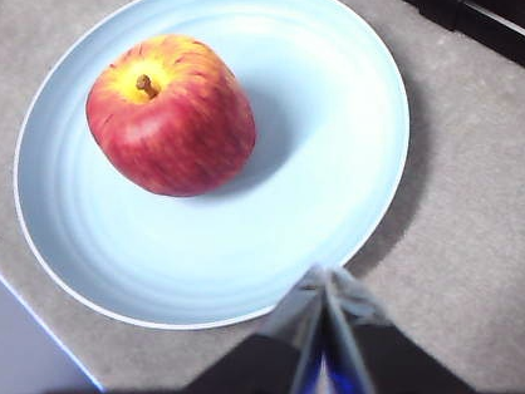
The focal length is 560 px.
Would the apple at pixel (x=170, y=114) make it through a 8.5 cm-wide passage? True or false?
true

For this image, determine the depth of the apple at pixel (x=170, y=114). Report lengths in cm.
approx. 23.8 cm

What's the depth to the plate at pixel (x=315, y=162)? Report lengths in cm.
approx. 29.7 cm

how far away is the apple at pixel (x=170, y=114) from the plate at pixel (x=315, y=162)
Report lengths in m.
approx. 0.086 m

